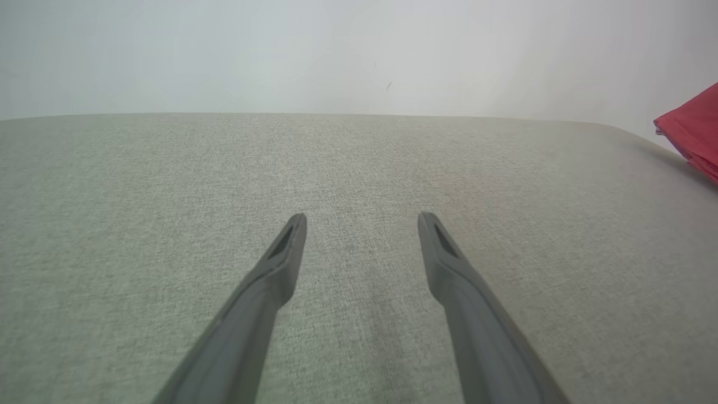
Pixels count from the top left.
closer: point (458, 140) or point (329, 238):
Point (329, 238)
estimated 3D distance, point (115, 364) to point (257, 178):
12.9 cm
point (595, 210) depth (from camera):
22.1 cm
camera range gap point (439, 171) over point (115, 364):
13.4 cm
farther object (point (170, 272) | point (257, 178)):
Point (257, 178)
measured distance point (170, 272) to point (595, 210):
30.5 cm
